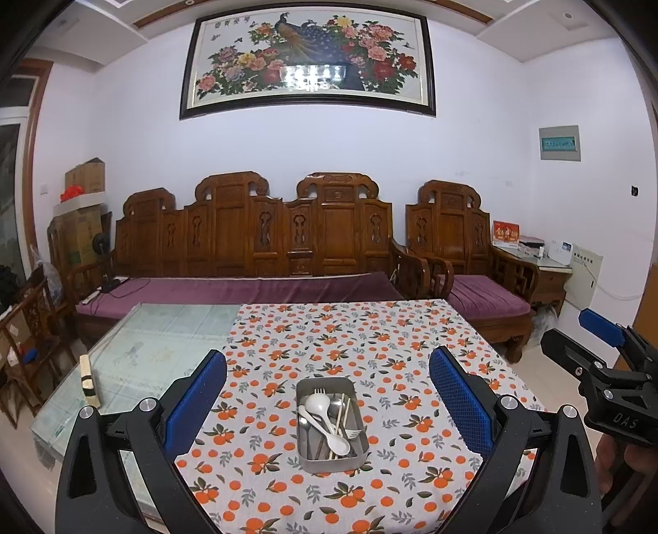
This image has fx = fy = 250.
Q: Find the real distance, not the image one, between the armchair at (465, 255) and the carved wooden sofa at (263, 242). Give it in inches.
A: 55.0 in
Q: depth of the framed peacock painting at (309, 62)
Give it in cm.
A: 123.3 cm.
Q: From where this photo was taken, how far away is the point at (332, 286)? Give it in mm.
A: Looks like 1400 mm.
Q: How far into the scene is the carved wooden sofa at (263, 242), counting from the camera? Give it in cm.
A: It's 156.1 cm away.
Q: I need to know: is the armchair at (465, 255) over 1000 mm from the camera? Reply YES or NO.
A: YES
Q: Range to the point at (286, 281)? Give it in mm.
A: Close to 1482 mm.
